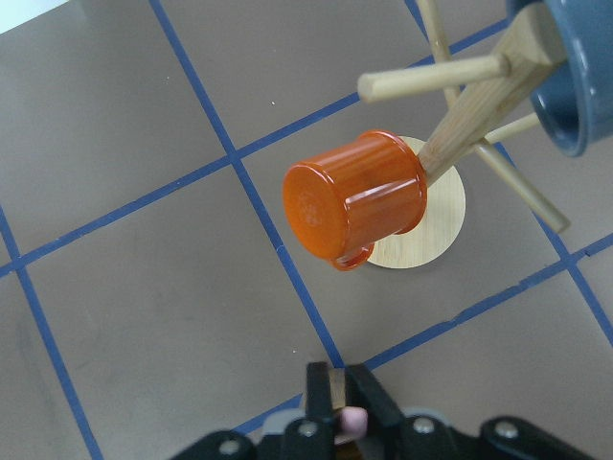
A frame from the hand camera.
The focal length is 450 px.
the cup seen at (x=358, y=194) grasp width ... 64 millimeters.
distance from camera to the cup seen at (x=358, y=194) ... 266 millimeters.
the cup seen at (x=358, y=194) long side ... 95 millimeters.
